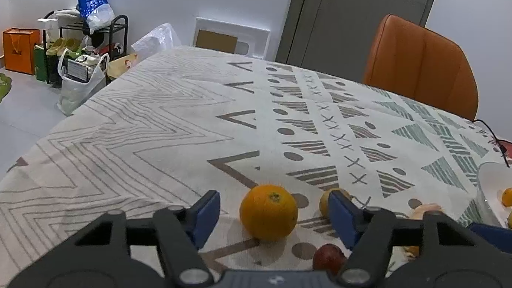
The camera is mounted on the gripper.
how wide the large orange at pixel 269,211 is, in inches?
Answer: Approx. 1.5 inches.
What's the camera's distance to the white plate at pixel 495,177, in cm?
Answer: Approx. 27.9 centimetres.
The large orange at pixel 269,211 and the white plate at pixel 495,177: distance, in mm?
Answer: Approx. 320 millimetres.
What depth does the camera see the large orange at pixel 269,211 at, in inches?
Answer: Approx. 6.5 inches.
